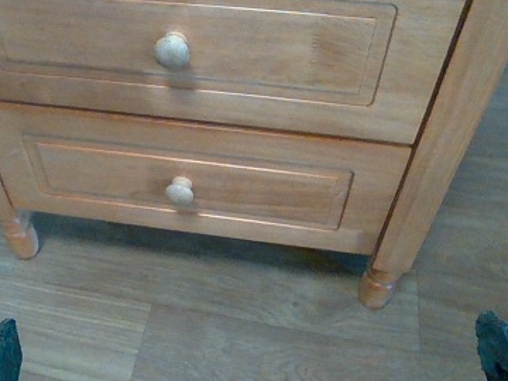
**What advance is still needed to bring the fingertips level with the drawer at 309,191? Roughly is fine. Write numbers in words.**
thirty-nine centimetres

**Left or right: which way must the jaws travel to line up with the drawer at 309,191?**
right

